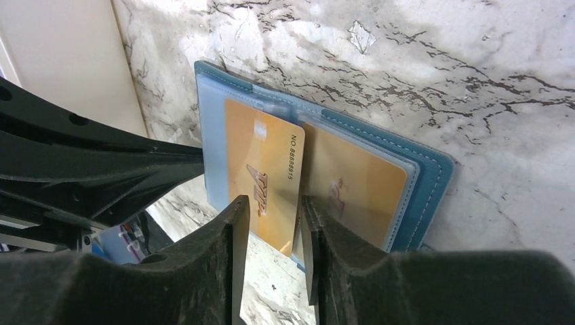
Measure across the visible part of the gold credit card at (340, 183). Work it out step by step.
Real span ≈ 4.7 cm
Endpoints: (303, 165), (395, 210)
Span in pixels = √((395 - 303)² + (210 - 165)²) = 102 px
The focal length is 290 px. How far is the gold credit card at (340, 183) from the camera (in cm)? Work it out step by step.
Depth = focal length × real span / span in pixels = 290 × 4.7 / 102 = 13.4 cm
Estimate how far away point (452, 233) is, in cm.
11.1
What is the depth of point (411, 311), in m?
0.030
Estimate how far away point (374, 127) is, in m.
0.118
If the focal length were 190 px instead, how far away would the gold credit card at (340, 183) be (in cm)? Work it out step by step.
Depth = focal length × real span / span in pixels = 190 × 4.7 / 102 = 8.8 cm
